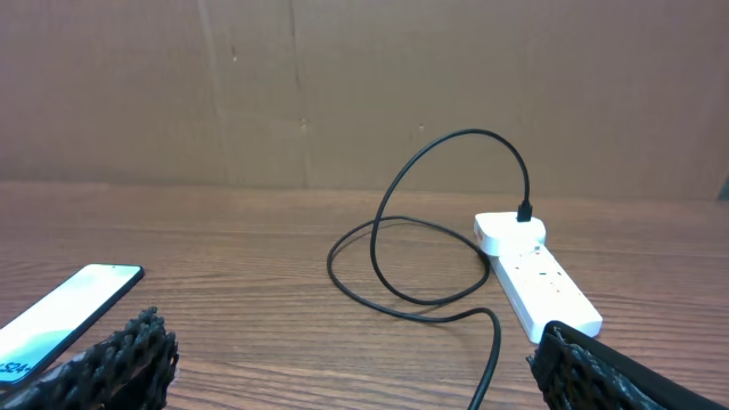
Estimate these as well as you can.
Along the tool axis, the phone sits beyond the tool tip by 0.19 m.
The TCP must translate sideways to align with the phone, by 0.30 m to the left.
